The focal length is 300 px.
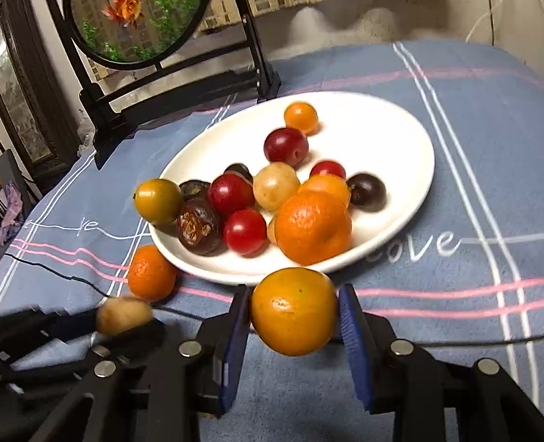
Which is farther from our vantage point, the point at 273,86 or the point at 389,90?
the point at 273,86

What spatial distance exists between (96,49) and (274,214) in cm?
47.6

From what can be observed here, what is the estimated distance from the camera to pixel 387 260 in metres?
0.180

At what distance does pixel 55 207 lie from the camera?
42.3 centimetres

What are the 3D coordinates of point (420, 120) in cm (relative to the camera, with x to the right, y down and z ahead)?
(15.4, -10.6, 26.8)

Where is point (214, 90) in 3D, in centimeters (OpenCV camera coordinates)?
(-9.7, -21.3, 44.6)

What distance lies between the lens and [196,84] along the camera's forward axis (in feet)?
1.459

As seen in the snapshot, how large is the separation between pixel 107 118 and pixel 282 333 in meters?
0.583

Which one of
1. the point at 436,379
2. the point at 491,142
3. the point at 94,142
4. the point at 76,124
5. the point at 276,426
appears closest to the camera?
the point at 436,379

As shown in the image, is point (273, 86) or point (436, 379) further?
point (273, 86)

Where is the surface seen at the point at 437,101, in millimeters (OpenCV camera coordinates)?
(187, -138, 279)

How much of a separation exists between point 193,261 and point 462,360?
0.188 metres

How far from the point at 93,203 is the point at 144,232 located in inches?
6.96

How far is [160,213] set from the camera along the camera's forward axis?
0.218 m

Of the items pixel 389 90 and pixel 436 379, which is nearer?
pixel 436 379

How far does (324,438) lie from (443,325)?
0.088m

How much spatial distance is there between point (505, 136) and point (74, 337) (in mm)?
387

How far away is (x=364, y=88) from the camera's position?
1.144 feet

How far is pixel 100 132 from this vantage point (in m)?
0.493

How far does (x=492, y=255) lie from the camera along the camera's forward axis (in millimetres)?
146

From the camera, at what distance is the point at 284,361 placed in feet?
0.514

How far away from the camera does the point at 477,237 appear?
160mm

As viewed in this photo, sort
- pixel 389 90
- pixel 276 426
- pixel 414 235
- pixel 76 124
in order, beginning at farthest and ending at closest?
pixel 76 124 → pixel 389 90 → pixel 414 235 → pixel 276 426
